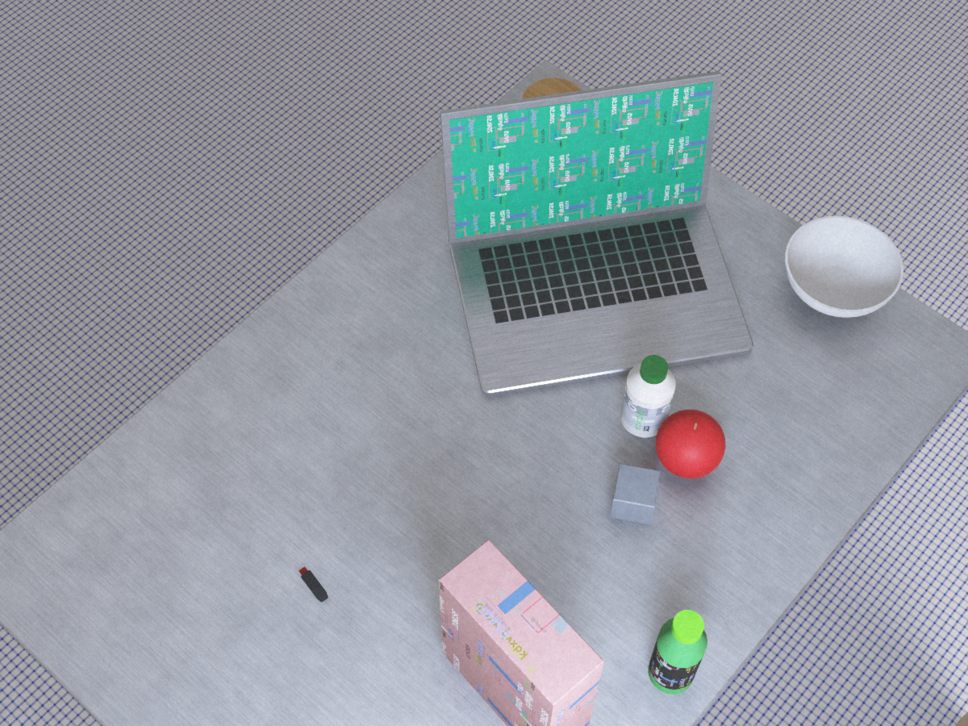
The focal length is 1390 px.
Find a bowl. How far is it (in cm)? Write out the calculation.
Position in the image: (843, 266)
Edge pixels: (785, 267), (903, 267)
Apparent span = 903 - 785 = 118 px
Actual span ≈ 13.9 cm
Distance from the camera = focal length * actual span / apparent span = 1390 * 13.9 / 118 = 163.7 cm
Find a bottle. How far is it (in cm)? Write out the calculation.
Position in the image: (678, 652)
Edge pixels: (656, 642), (700, 660)
Apparent span = sqrt((700 - 656)^2 + (660 - 642)^2) = 48 px
Actual span ≈ 4.7 cm
Distance from the camera = focal length * actual span / apparent span = 1390 * 4.7 / 48 = 136.1 cm
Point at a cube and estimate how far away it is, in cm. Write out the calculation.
Position in the image: (635, 494)
Edge pixels: (630, 521), (640, 467)
Apparent span = sqrt((640 - 630)^2 + (521 - 467)^2) = 55 px
Actual span ≈ 6.0 cm
Distance from the camera = focal length * actual span / apparent span = 1390 * 6.0 / 55 = 151.6 cm
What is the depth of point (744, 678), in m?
2.41
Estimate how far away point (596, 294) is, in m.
1.69
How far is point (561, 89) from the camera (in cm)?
174.3
